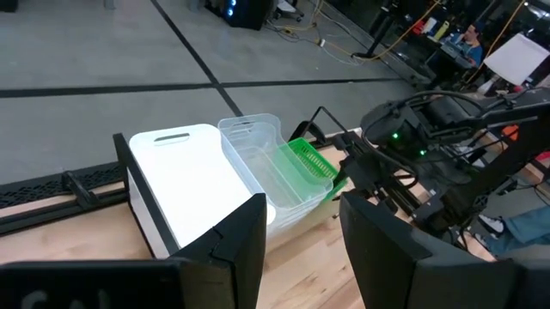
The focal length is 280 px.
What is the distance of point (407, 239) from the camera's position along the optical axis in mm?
67

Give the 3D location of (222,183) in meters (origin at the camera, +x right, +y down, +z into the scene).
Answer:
(-0.086, 0.040, 0.429)

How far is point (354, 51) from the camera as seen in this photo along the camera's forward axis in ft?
15.985

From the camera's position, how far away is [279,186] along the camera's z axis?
1.814ft

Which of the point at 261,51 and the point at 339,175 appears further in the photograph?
the point at 261,51

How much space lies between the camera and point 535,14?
11.506ft

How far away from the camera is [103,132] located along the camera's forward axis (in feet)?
5.336

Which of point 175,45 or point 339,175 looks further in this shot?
point 175,45

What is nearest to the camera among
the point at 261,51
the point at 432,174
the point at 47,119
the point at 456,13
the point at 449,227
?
the point at 449,227

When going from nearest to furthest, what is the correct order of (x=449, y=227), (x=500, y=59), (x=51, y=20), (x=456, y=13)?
(x=449, y=227) < (x=500, y=59) < (x=51, y=20) < (x=456, y=13)

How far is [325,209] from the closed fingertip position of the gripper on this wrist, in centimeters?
52.4

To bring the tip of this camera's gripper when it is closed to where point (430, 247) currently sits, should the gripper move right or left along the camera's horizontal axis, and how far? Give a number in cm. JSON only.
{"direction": "right", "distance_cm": 2.5}

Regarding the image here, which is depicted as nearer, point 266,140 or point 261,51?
point 266,140

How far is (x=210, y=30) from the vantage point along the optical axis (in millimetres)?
3129

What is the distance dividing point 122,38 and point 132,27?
23.9 cm

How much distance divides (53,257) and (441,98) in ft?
2.065

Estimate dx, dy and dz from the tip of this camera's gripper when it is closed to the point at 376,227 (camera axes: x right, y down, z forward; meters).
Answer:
(0.017, 0.000, -0.035)

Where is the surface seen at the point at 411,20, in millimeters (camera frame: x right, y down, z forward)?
(2032, -2092, 4204)

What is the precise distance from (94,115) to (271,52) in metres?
2.254

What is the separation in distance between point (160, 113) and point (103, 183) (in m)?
1.555

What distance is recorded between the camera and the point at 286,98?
278.2 cm

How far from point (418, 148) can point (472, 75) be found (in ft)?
14.585

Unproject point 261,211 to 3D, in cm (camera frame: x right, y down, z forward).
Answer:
(-0.5, 1.7, 8.8)

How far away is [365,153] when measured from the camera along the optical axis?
48.1cm

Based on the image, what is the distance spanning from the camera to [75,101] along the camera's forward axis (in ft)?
5.560

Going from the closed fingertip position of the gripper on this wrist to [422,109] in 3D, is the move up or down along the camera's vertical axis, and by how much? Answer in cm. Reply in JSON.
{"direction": "up", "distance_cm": 9.5}

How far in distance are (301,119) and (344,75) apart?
1.656 meters
